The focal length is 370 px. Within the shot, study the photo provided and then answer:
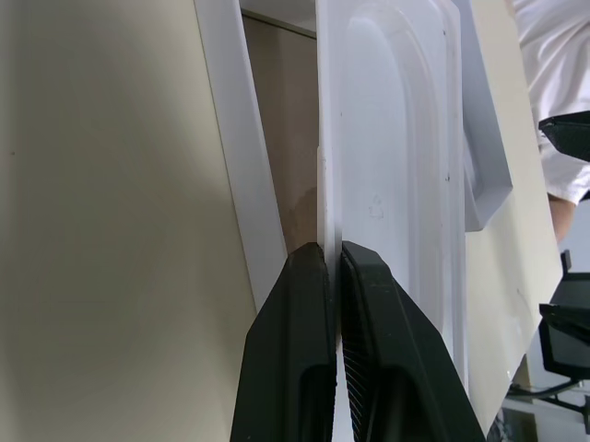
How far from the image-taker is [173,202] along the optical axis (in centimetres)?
11.7

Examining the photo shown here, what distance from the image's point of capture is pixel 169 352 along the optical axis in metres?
0.11

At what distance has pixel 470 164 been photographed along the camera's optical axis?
0.32 meters

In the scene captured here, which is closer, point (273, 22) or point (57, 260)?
point (57, 260)

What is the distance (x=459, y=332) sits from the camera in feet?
0.54

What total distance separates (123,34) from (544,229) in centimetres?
54.9

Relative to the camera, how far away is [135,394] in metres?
0.10

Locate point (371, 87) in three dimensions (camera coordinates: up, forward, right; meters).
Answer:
(0.052, 0.141, 0.029)

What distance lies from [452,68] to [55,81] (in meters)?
0.15

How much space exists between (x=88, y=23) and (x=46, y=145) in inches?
1.59

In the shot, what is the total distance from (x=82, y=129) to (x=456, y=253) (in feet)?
0.49

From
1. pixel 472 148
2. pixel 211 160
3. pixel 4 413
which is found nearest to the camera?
pixel 4 413

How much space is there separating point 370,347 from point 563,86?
0.96m

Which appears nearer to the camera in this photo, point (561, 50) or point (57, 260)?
point (57, 260)

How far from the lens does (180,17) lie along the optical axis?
0.13 metres

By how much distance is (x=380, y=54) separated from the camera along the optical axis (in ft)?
0.47

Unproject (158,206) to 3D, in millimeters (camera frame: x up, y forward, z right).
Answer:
(5, 112, -43)

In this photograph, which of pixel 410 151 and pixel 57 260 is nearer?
pixel 57 260

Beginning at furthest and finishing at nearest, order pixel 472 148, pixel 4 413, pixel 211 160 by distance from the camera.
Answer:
pixel 472 148, pixel 211 160, pixel 4 413

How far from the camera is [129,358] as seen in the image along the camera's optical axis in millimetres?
100

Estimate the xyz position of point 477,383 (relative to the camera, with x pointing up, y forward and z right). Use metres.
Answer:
(-0.117, 0.260, 0.130)

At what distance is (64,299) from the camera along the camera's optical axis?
0.298 ft
